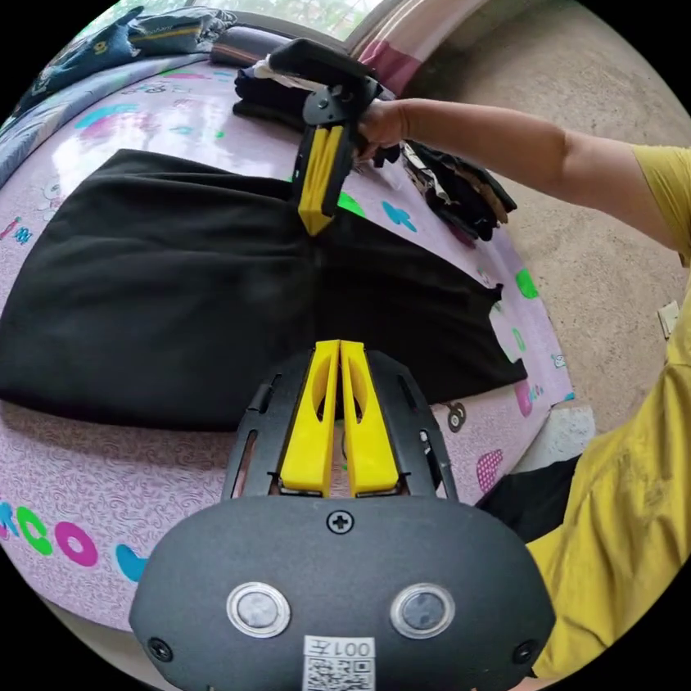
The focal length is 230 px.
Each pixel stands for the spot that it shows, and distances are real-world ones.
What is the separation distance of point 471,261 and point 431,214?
16.0 centimetres

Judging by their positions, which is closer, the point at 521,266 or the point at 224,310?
the point at 224,310

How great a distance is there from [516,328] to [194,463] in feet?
2.374

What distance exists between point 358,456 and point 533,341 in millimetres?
809

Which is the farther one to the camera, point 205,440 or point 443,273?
point 443,273

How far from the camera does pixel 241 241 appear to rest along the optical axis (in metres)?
0.170

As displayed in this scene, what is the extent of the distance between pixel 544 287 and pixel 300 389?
0.857 meters

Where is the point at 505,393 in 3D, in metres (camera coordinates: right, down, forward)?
(0.300, 0.090, 0.367)

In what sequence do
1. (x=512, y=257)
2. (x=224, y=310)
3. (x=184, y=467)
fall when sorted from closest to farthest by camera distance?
1. (x=184, y=467)
2. (x=224, y=310)
3. (x=512, y=257)

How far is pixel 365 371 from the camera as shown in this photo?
102 mm

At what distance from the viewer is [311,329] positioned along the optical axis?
19.2cm

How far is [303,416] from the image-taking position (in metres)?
0.080

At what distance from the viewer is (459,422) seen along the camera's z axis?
26.4cm

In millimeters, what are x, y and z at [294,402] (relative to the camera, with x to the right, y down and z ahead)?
(-20, 22, 85)

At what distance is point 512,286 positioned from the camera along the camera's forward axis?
0.657 metres

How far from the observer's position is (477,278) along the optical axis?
0.498 metres

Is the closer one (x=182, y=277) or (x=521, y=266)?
(x=182, y=277)

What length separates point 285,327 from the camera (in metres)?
0.177

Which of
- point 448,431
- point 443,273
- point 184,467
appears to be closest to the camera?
point 184,467

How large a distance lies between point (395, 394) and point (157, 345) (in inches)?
5.49

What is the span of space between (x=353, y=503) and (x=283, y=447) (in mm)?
31

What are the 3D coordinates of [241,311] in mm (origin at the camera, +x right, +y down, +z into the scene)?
(-76, -25, 157)

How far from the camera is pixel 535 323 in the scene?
60.9 cm
